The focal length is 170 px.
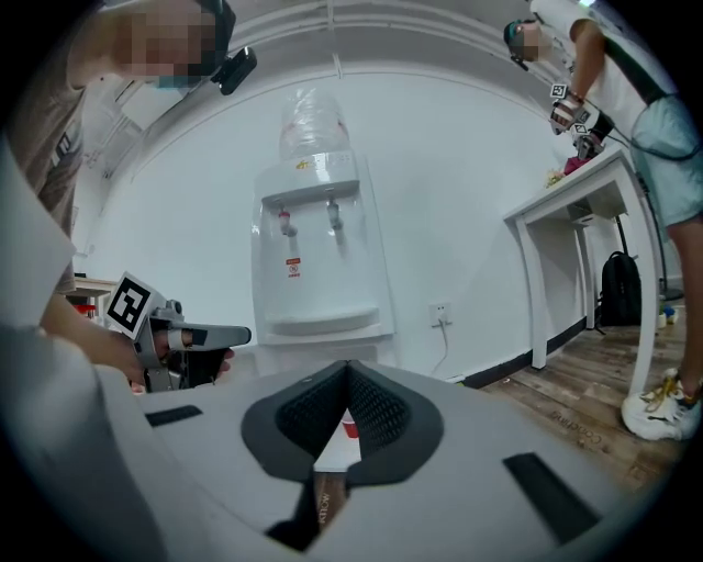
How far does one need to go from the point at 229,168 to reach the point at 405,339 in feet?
4.16

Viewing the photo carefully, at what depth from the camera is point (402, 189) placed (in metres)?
0.66

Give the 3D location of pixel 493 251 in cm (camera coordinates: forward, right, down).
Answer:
(60.9, 63.6, -12.1)

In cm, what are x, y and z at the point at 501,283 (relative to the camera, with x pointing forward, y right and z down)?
(59.2, 66.4, 2.3)

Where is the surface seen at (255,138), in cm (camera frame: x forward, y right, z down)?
(74.2, -58.7, -85.0)

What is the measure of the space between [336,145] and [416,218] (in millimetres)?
412

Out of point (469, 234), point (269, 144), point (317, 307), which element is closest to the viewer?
point (317, 307)

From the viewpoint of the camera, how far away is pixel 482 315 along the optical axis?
22.95 inches

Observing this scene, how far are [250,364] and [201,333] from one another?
23.2cm

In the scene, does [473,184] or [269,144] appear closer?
[473,184]

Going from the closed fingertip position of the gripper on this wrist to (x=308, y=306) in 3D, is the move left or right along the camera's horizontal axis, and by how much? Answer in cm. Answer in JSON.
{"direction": "left", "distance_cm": 9.0}

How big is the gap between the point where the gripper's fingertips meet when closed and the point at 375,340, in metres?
0.26

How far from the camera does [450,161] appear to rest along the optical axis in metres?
0.67

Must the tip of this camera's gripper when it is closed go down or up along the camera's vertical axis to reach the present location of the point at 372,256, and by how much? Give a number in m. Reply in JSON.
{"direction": "up", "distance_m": 0.099}

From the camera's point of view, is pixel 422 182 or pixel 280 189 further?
pixel 422 182

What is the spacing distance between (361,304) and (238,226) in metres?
0.71

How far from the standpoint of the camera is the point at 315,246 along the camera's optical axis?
0.37 metres

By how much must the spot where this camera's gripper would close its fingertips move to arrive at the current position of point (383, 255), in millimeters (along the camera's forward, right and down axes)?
(230, 72, -101)

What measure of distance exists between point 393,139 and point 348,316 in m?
0.90

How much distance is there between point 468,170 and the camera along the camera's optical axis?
658mm

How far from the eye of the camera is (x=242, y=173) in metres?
0.71

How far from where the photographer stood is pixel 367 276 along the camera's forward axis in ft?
1.16

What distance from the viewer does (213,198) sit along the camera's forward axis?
2.308 feet

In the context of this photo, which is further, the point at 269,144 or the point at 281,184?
the point at 269,144

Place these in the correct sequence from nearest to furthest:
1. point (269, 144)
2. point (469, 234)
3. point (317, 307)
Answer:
point (317, 307), point (469, 234), point (269, 144)

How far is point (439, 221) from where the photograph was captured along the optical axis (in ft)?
2.08

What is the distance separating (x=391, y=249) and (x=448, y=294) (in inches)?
11.38
